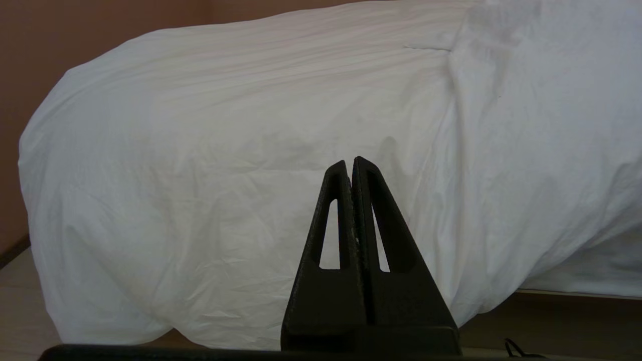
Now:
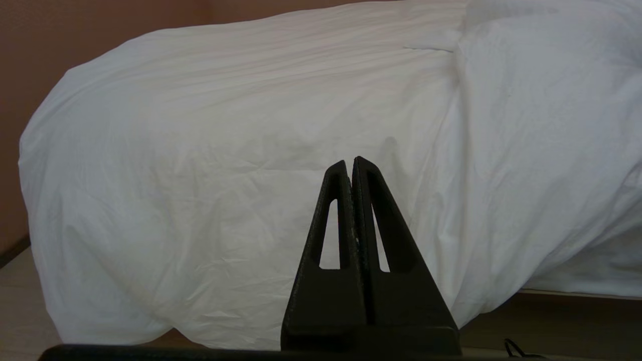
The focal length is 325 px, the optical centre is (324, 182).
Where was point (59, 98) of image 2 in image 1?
[59, 98]
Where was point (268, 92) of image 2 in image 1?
[267, 92]
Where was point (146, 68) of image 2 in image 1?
[146, 69]
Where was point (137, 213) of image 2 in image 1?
[137, 213]
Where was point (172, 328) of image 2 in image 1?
[172, 328]
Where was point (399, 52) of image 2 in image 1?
[399, 52]
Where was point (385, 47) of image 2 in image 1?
[385, 47]
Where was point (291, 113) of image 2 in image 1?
[290, 113]
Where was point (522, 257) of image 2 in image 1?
[521, 257]
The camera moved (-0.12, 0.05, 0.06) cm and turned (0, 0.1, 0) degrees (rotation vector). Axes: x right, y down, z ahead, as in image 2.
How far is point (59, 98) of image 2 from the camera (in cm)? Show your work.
Match in image 1: (59, 98)
Lens distortion: small
Without the rotation = (59, 98) rotated by (0, -0.1, 0) degrees = (58, 98)
Shift in x = 58 - 59 = -1 px, too small to triangulate
Estimated depth ≈ 61.7 cm
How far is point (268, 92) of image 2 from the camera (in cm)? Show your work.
Match in image 1: (267, 92)
Lens distortion: small
Without the rotation = (267, 92) rotated by (0, -0.1, 0) degrees = (266, 92)
Shift in x = 266 - 268 = -2 px, too small to triangulate
Estimated depth ≈ 53.9 cm
